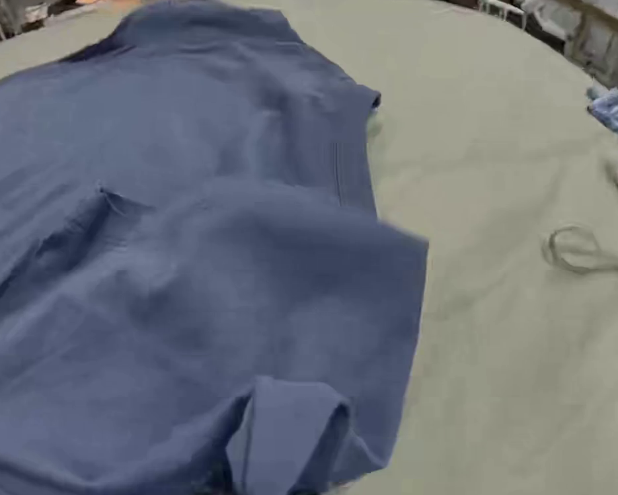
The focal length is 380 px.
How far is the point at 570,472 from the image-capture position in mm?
113

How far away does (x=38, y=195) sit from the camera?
0.661 feet

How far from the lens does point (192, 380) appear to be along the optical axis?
169 millimetres

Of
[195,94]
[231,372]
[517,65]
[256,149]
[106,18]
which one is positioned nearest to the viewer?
[231,372]

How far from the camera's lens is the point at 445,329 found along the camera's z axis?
15.6cm

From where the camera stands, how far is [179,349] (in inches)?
6.84

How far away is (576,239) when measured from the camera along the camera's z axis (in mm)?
207

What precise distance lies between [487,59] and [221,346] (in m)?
0.533

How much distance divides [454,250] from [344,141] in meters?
0.097

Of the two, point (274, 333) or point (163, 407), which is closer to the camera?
point (163, 407)

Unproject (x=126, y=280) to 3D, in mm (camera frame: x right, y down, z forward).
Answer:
(-75, 12, 143)

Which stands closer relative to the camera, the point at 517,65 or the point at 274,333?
the point at 274,333

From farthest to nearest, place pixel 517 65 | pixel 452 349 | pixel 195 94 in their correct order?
1. pixel 517 65
2. pixel 195 94
3. pixel 452 349

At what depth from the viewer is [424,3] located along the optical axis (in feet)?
2.663

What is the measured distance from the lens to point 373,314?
0.497 feet

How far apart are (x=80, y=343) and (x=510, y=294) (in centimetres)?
19.8

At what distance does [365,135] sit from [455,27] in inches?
22.46

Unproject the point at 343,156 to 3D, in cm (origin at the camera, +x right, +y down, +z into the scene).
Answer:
(2.1, -5.5, 22.6)

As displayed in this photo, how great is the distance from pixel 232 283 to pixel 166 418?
71 mm

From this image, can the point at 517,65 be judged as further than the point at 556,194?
Yes

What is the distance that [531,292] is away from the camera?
0.571ft

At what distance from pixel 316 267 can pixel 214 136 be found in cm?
13.3

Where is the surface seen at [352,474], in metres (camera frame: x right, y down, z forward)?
(0.018, 0.081, 0.119)
